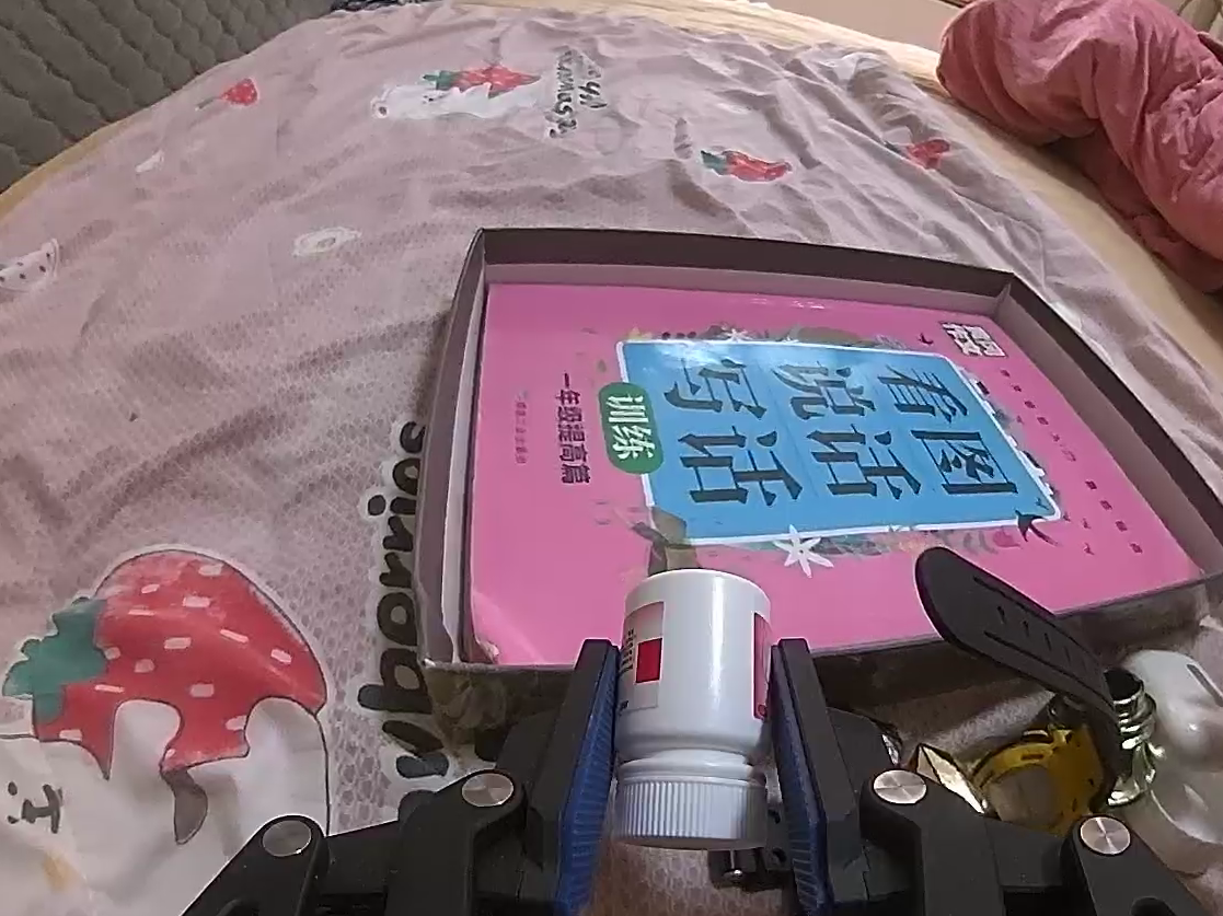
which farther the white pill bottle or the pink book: the pink book
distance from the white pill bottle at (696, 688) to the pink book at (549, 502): 0.126 m
